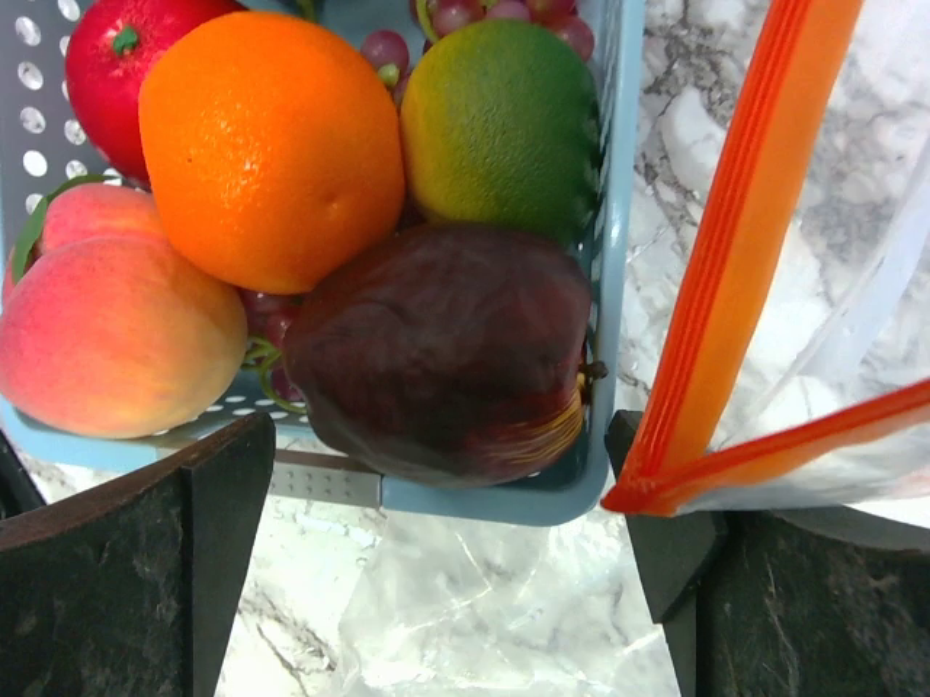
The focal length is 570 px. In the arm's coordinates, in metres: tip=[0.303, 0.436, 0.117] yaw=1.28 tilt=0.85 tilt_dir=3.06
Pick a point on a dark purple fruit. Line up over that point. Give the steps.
Dark purple fruit: pixel (430, 356)
Where the gripper would land: (441, 421)
Offset right in the image ≈ 0.001 m
Offset up in the image ≈ 0.017 m
Image right, in the arm's axes = (cos(yaw), sin(yaw)) = (cos(1.28), sin(1.28)) = (0.287, 0.958)
Image up, in the arm's axes = (-sin(yaw), cos(yaw)) = (-0.958, 0.287)
Move = offset right · image right + offset up · image up = 0.001 · (0.287, 0.958) + 0.017 · (-0.958, 0.287) = (-0.016, 0.006) m
Target = tip + move = (0.303, 0.436) + (-0.016, 0.006) = (0.287, 0.442) m
Distance to move = √((-0.016)² + 0.006²) = 0.017 m
Lined up already (within 0.02 m)? 0.017 < 0.02, so yes
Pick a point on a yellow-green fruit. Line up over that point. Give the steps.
Yellow-green fruit: pixel (499, 109)
Where the gripper would land: (441, 421)
Offset right in the image ≈ 0.012 m
Offset up in the image ≈ 0.084 m
Image right, in the arm's axes = (cos(yaw), sin(yaw)) = (cos(1.28), sin(1.28)) = (0.287, 0.958)
Image up, in the arm's axes = (-sin(yaw), cos(yaw)) = (-0.958, 0.287)
Move = offset right · image right + offset up · image up = 0.012 · (0.287, 0.958) + 0.084 · (-0.958, 0.287) = (-0.077, 0.036) m
Target = tip + move = (0.303, 0.436) + (-0.077, 0.036) = (0.226, 0.472) m
Distance to move = √((-0.077)² + 0.036²) = 0.085 m
Lined up already (within 0.02 m)? 0.085 ≥ 0.02, so no
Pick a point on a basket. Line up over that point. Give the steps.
Basket: pixel (47, 148)
Where the gripper would land: (441, 421)
Offset right in the image ≈ -0.152 m
Offset up in the image ≈ 0.088 m
Image right, in the arm's axes = (cos(yaw), sin(yaw)) = (cos(1.28), sin(1.28)) = (0.287, 0.958)
Image up, in the arm's axes = (-sin(yaw), cos(yaw)) = (-0.958, 0.287)
Move = offset right · image right + offset up · image up = -0.152 · (0.287, 0.958) + 0.088 · (-0.958, 0.287) = (-0.128, -0.120) m
Target = tip + move = (0.303, 0.436) + (-0.128, -0.120) = (0.175, 0.316) m
Distance to move = √((-0.128)² + (-0.120)²) = 0.175 m
Lined up already (within 0.02 m)? 0.175 ≥ 0.02, so no
